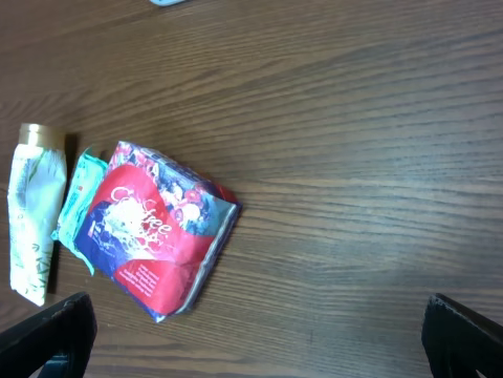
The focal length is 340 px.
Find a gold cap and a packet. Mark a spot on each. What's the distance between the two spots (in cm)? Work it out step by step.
Gold cap: at (40, 135), depth ≈ 39.9 cm
Packet: at (158, 222), depth ≈ 29.2 cm
Difference in the image plane ≈ 19.4 cm
Depth difference = 39.9 - 29.2 = 10.7 cm
Total distance = √(difference in the image plane² + depth difference²) = √(19.4² + 10.7²) = 22.2 cm
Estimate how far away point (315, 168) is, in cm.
30.8
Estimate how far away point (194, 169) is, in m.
0.36
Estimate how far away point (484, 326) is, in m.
0.07
